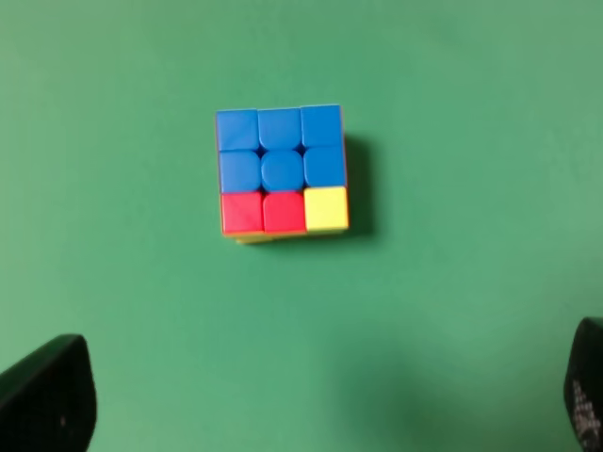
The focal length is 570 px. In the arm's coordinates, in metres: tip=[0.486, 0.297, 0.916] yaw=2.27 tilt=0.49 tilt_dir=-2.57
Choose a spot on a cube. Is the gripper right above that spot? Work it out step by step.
Cube: pixel (281, 155)
Spot straight below the gripper: (289, 314)
Gap right in the image ~ -0.006 m
Gap up in the image ~ 0.073 m
Image right, in the arm's axes = (cos(yaw), sin(yaw)) = (cos(2.27), sin(2.27)) = (-0.644, 0.765)
Image up, in the arm's axes = (-sin(yaw), cos(yaw)) = (-0.765, -0.644)
Move = gap right * image right + gap up * image up = -0.006 * (-0.644, 0.765) + 0.073 * (-0.765, -0.644) = (-0.052, -0.052) m
Goal = tip + move = (0.486, 0.297) + (-0.052, -0.052) = (0.434, 0.245) m
Length of the move = sqrt((-0.052)**2 + (-0.052)**2) = 0.074 m
Lined up (within 0.02 m)? 0.074 >= 0.02, so no
